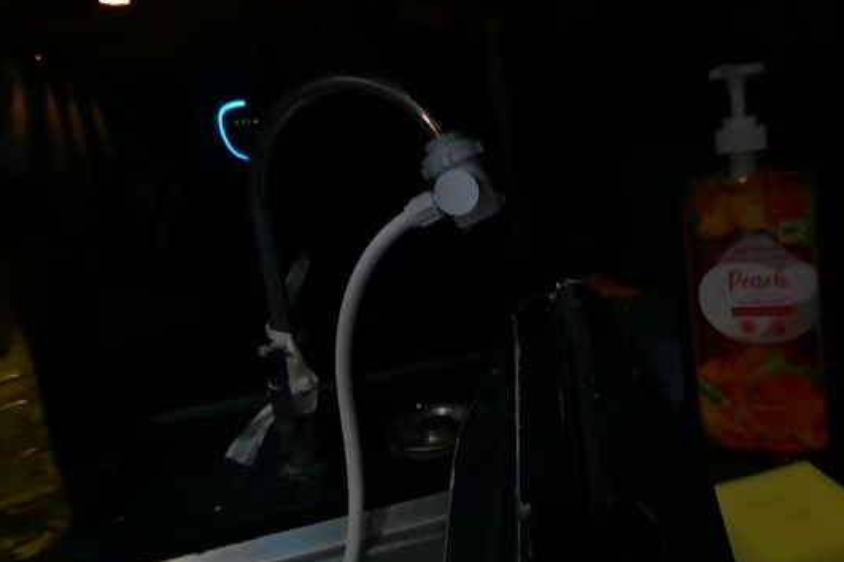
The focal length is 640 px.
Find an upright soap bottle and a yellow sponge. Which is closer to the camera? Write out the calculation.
Upright soap bottle: pixel (757, 300), depth ≈ 43.3 cm
Yellow sponge: pixel (808, 524), depth ≈ 33.2 cm
Comparison: 33.2 < 43.3
Answer: yellow sponge
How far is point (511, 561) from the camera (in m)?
0.061
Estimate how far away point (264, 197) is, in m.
0.468
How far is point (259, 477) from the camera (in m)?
0.502
